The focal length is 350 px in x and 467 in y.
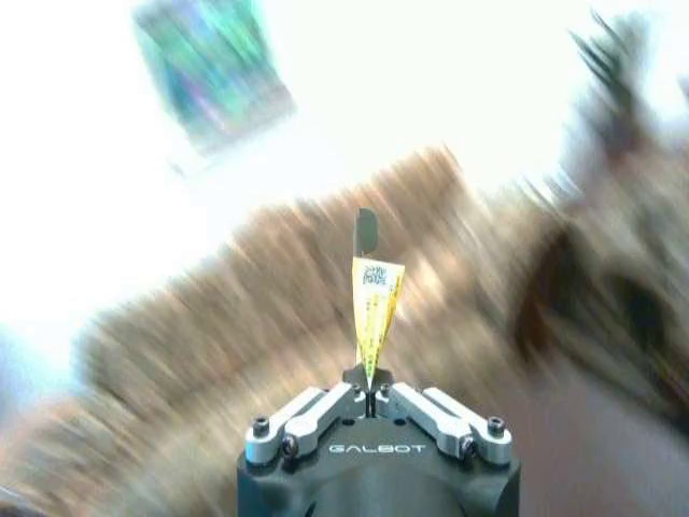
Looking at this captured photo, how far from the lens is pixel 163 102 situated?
4.343 feet

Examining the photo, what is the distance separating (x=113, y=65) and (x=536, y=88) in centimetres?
178.5

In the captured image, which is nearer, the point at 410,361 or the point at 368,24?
the point at 410,361

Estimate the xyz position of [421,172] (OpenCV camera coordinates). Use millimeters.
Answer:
(266, -244, 1261)

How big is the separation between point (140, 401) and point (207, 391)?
22.7 centimetres

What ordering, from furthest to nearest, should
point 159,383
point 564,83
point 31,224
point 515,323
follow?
point 564,83 > point 31,224 > point 159,383 > point 515,323

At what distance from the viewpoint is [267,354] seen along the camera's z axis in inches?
47.43

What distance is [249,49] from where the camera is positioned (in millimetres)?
1338

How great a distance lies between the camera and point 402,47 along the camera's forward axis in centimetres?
143.7

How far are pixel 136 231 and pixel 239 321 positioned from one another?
541mm

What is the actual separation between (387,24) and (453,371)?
1.067 meters

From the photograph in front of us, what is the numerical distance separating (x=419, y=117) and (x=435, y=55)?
0.201 meters

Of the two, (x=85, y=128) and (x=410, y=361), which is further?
(x=85, y=128)

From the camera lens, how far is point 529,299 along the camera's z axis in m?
0.908

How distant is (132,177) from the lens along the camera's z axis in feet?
4.422

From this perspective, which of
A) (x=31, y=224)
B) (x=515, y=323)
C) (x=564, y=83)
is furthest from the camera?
(x=564, y=83)

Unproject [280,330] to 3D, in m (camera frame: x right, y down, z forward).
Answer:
(-0.231, 0.172, 1.208)

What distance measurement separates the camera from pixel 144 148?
1342 mm

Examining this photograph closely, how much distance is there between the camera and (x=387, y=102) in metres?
1.454

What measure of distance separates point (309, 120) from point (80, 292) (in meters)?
1.043

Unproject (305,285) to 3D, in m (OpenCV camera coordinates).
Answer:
(-0.146, 0.058, 1.206)

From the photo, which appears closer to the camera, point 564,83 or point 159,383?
point 159,383

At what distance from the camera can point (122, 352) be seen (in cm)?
117.5
